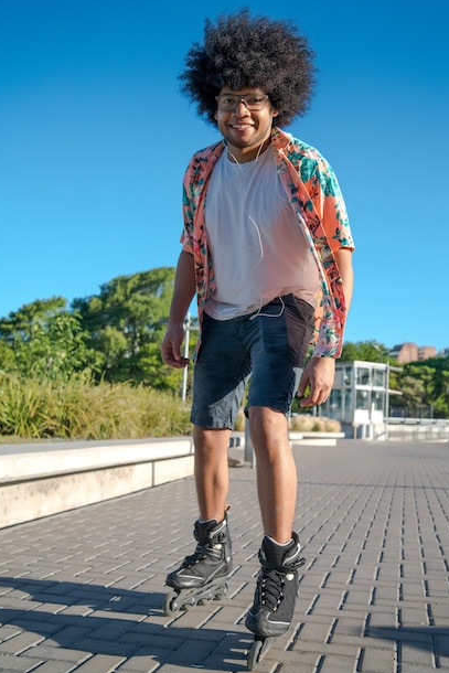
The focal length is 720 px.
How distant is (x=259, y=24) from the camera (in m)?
2.91

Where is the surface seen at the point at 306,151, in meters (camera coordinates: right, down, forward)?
(0.31, -0.70, 2.75)

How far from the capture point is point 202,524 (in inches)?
113

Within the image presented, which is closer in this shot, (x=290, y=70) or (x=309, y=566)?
(x=290, y=70)

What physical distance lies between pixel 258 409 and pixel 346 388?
54.4 meters

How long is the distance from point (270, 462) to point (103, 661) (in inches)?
32.1

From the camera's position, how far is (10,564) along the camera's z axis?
3688 mm

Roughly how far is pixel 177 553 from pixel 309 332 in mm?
1987

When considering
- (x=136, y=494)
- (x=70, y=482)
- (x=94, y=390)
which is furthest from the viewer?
(x=94, y=390)

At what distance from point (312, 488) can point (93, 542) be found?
4.61 m

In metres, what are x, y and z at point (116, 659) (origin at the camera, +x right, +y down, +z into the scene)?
(-0.34, 1.01, 2.27)

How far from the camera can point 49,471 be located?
4937 mm

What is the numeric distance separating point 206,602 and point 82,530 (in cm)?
207

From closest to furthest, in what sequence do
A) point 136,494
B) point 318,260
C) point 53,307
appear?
point 318,260 → point 136,494 → point 53,307

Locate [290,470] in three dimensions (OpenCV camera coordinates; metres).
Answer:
(0.23, 0.46, 2.50)

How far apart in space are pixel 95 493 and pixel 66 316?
1188 cm

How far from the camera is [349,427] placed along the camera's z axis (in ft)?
160

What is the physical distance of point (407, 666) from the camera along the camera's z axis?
7.41ft

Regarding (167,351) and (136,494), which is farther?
(136,494)

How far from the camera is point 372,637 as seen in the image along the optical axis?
8.51 feet

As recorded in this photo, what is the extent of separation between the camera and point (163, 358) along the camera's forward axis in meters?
3.14

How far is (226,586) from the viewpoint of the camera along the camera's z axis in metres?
3.04

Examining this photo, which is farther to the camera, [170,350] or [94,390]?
[94,390]
